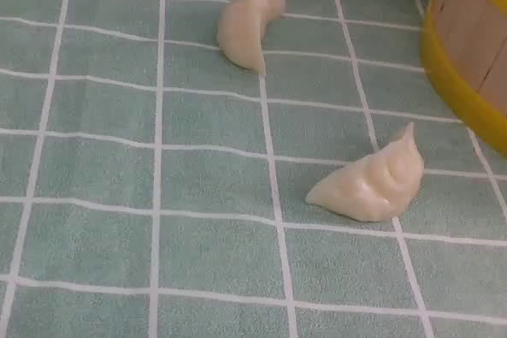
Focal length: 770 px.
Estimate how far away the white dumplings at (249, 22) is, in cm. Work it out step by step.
True span: about 2.3 cm
Opposite edges: (221, 13), (267, 28)
Span in the image = sqrt((267 - 221)^2 + (28 - 13)^2) = 48 px
Distance from the camera = focal length * true span / span in the image = 770 * 2.3 / 48 = 36.9 cm
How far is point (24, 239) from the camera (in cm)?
27.1
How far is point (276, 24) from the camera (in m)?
0.396
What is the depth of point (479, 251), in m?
0.299
